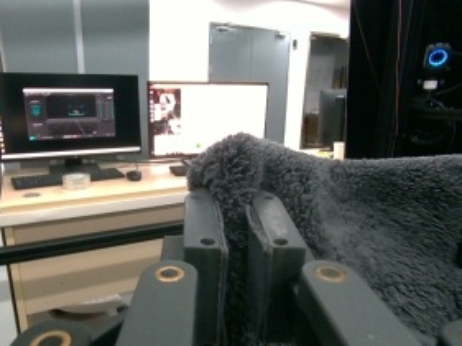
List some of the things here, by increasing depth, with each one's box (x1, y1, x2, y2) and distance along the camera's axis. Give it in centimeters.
wooden desk: [0, 165, 187, 331]; 114.3 cm
clear tape roll: [62, 173, 90, 189]; 130.1 cm
black keyboard: [12, 168, 125, 189]; 146.4 cm
black keyboard: [169, 165, 189, 176]; 160.3 cm
black computer monitor: [148, 81, 268, 158]; 168.1 cm
black computer monitor: [317, 89, 347, 147]; 236.3 cm
gray door: [209, 23, 291, 143]; 461.1 cm

